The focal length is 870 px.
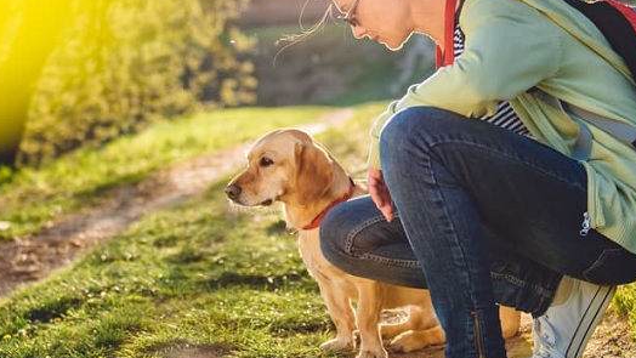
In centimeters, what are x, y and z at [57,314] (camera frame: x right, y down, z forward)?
(-144, 75, 479)

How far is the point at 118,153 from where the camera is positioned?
13.8 meters

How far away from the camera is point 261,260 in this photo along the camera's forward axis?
555 cm

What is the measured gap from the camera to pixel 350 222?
335 centimetres

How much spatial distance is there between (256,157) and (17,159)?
26.7 ft

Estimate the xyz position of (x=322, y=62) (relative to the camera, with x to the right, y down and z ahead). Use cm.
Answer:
(15, -424, 3170)

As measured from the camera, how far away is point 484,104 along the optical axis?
106 inches

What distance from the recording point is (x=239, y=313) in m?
4.44

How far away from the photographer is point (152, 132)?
17.8 meters

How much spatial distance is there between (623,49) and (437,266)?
2.90 ft

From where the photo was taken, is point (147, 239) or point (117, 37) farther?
point (117, 37)

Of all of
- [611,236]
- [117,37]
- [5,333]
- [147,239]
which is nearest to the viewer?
[611,236]

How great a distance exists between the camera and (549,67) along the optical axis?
105 inches

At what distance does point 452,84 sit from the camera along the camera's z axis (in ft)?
8.67

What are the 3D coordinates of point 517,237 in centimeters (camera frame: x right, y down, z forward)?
(66, 19, 291)

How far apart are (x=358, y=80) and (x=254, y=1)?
8640 mm

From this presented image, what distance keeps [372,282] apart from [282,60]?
28496 millimetres

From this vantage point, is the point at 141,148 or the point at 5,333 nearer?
the point at 5,333

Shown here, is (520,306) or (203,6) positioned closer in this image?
(520,306)

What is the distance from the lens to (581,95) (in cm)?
275

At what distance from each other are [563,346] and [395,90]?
25338 millimetres

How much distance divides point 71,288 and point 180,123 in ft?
48.0

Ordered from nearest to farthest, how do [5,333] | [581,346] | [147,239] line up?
[581,346]
[5,333]
[147,239]
